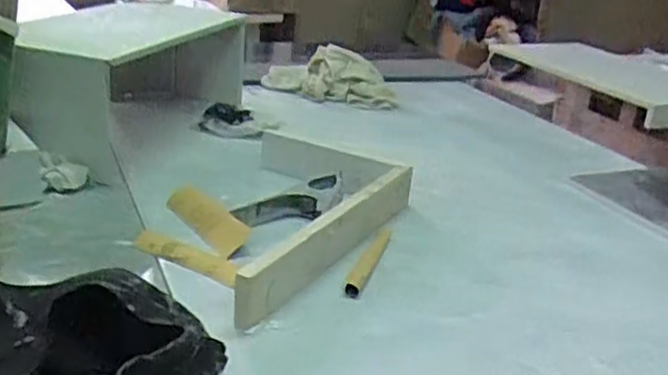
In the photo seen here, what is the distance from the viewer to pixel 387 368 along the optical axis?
0.537 metres

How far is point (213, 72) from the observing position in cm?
100.5

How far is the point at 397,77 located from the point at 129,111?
554mm

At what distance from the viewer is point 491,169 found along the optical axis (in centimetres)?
93.7

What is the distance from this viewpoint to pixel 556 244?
2.481 ft

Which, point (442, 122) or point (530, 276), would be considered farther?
point (442, 122)

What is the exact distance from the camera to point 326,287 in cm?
61.8

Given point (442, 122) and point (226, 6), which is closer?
point (442, 122)

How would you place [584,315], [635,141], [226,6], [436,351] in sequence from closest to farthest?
[436,351], [584,315], [635,141], [226,6]

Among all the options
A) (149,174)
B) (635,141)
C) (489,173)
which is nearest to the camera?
(149,174)

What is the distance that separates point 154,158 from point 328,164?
220mm

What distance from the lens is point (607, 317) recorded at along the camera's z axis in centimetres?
63.9

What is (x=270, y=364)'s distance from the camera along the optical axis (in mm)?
517

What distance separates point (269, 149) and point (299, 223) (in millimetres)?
158

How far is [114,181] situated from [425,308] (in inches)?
15.23

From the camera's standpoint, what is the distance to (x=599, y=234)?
779 mm

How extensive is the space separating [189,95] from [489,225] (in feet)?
1.689

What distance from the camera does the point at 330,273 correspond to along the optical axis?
0.637 meters

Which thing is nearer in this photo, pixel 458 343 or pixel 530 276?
pixel 458 343

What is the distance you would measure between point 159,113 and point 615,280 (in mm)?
628

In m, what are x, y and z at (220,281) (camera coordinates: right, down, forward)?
(-0.104, 0.086, 0.631)

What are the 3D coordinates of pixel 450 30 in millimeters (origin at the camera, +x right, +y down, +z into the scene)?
(474, -638, 2805)

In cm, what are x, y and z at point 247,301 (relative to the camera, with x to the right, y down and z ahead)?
(-7.1, 9.3, 56.5)
